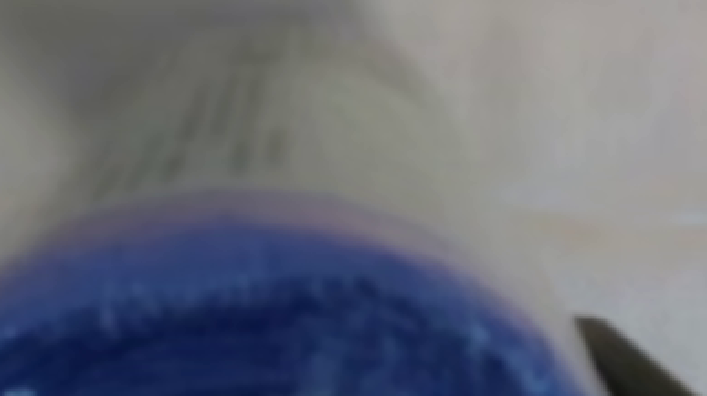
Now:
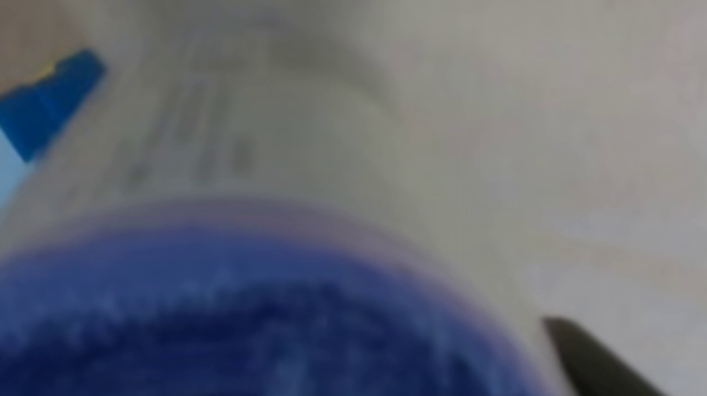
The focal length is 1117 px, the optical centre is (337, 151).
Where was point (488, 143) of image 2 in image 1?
[8, 90]
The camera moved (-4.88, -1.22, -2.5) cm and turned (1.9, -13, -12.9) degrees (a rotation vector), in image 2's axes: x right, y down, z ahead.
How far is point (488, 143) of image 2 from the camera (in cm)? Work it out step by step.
Match in image 1: (8, 90)
Lens distortion: small
Corrected for the turn = (8, 90) rotated by (-1.9, 13, 12.9) degrees = (285, 87)
Parallax in x = 285 - 488 = -203 px
Pixels from centre = 285 - 337 = -52 px
Depth = (focal length * move right - pixels from centre * move ahead) / parallax = (1117 * (-4.88) - (-52) * (-2.5)) / (-203) = (-5450.96 - 130) / (-203) = -5580.96 / (-203) = 27.5 cm
